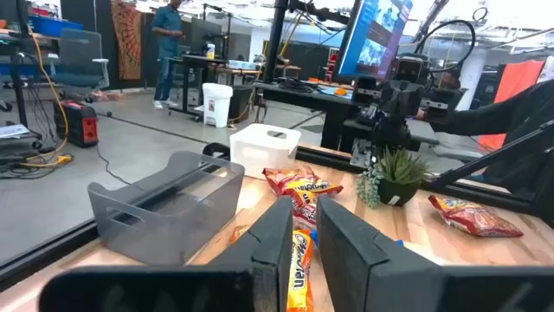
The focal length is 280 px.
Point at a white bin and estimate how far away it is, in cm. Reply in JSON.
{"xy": [218, 92], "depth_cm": 388.7}
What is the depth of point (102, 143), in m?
2.96
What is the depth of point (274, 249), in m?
0.07
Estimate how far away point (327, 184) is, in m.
0.58
